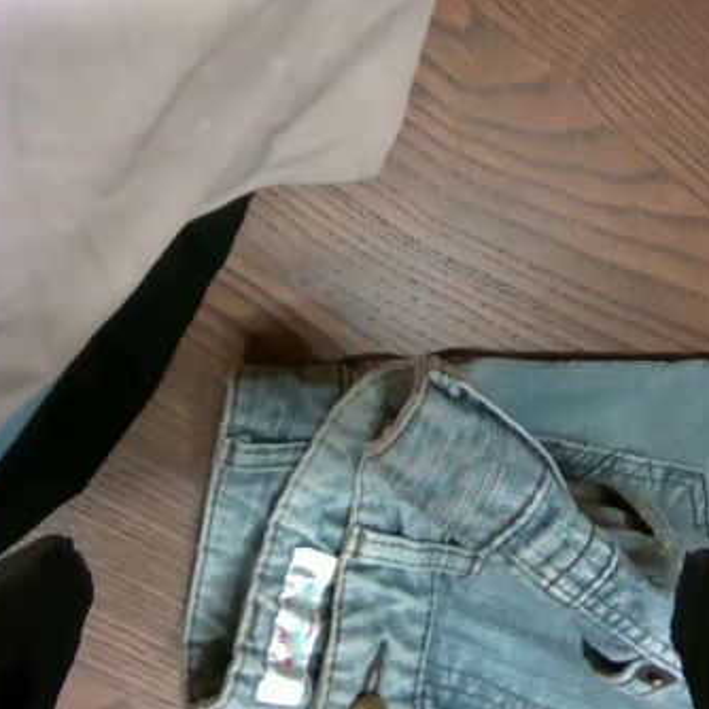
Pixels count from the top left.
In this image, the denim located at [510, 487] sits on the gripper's right.
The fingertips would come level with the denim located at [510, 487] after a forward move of 10.8 cm.
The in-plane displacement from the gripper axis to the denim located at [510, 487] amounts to 4.2 cm to the right and 7.2 cm down.
